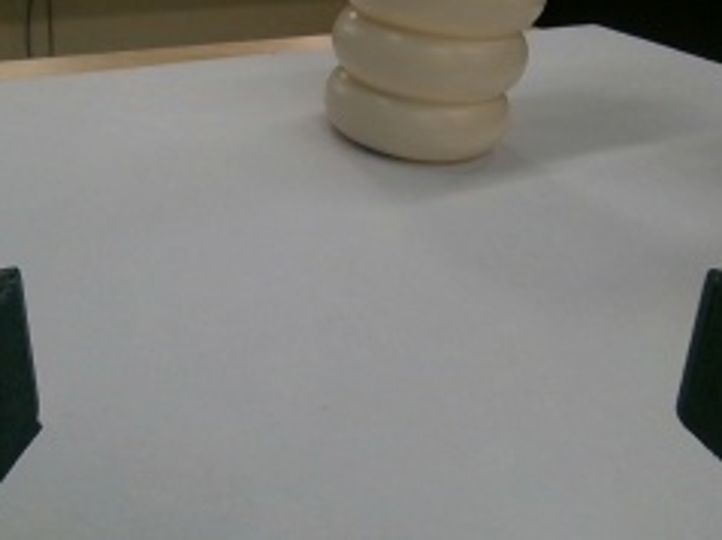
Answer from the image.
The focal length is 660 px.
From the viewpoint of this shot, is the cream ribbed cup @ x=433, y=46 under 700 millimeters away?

yes

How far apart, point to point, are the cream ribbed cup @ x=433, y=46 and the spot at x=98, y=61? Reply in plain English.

Measured point to point, the cream ribbed cup @ x=433, y=46 and the spot at x=98, y=61 are 259 millimeters apart.

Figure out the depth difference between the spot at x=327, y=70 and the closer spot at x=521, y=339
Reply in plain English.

From the camera, the spot at x=327, y=70 is more distant than the spot at x=521, y=339 by 230 millimeters.

